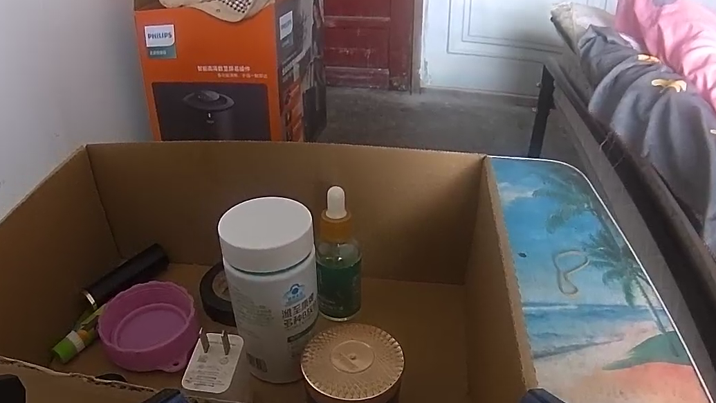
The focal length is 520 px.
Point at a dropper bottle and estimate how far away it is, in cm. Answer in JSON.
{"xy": [339, 270], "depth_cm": 33.3}
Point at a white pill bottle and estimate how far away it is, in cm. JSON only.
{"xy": [268, 284], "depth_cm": 26.5}
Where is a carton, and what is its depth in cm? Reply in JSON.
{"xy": [221, 76], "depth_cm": 124.0}
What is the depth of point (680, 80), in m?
0.645
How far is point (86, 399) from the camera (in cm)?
18.9
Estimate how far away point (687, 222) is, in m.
0.485
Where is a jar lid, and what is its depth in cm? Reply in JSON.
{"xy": [353, 360], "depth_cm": 27.5}
